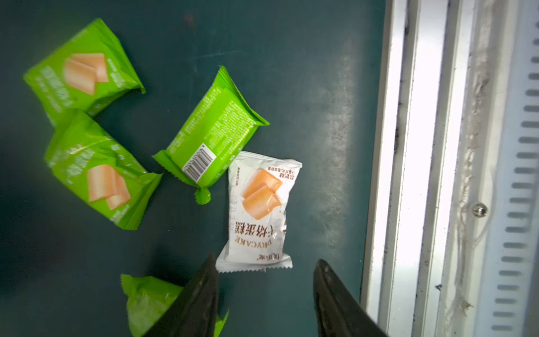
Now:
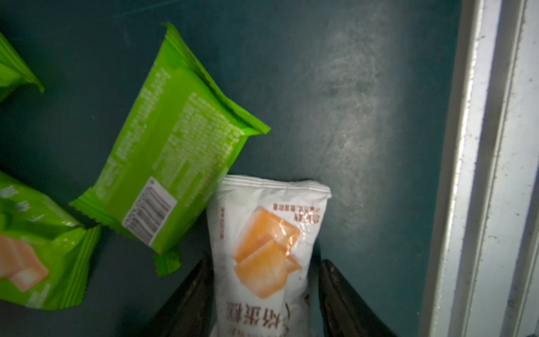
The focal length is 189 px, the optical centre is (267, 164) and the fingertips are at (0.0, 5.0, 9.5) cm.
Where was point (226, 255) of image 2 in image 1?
[238, 195]
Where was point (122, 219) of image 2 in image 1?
[183, 165]
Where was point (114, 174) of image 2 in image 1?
[182, 140]
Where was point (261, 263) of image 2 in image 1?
[258, 198]
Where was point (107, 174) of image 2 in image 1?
[177, 140]
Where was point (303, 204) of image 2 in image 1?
[285, 168]
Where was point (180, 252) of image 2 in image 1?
[211, 192]
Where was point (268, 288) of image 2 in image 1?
[261, 213]
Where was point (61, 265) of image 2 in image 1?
[138, 194]
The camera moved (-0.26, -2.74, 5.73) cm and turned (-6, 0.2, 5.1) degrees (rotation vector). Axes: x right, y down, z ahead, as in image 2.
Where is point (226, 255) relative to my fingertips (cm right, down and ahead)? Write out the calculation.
Match in image 1: (238, 195)
Lens distortion: small
Without the rotation = (238, 195) rotated by (6, -0.2, -5.1) degrees = (240, 177)
Parallax in y = 177 - 255 = -78 px
Pixels from centre = 177 - 164 = 13 px
Depth = (focal length · move down - pixels from centre · move ahead) / parallax = (189 · (-2.74) - 13 · 5.73) / (-78) = (-517.86 - 74.49) / (-78) = -592.35 / (-78) = 7.6 cm
Right of the camera ≈ -1.7 cm
Down from the camera ≈ 3.5 cm
From the fingertips = (right, down, depth) - fingertips = (-1.7, 3.5, 7.6) - (0.0, 5.0, 9.5) = (-1.7, -1.5, -1.9) cm
Would closing now pinch that exact spot? no
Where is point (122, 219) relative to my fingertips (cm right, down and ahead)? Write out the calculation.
Match in image 1: (183, 165)
Lens distortion: small
Without the rotation = (183, 165) rotated by (6, -0.2, -5.1) degrees = (182, 153)
Parallax in y = 153 - 219 = -66 px
Pixels from centre = 153 - 164 = -11 px
Depth = (focal length · move down - pixels from centre · move ahead) / parallax = (189 · (-2.74) - (-11) · 5.73) / (-66) = (-517.86 - (-63.03)) / (-66) = -454.83 / (-66) = 6.9 cm
Right of the camera = (x - centre x) · depth / focal length = (122 - 267) · 6.9 / 189 = -5.3 cm
Down from the camera = (y - centre y) · depth / focal length = (219 - 164) · 6.9 / 189 = 2.0 cm
From the fingertips = (right, down, depth) - fingertips = (-5.3, 2.0, 6.9) - (0.0, 5.0, 9.5) = (-5.3, -3.0, -2.6) cm
Would closing now pinch that exact spot? no
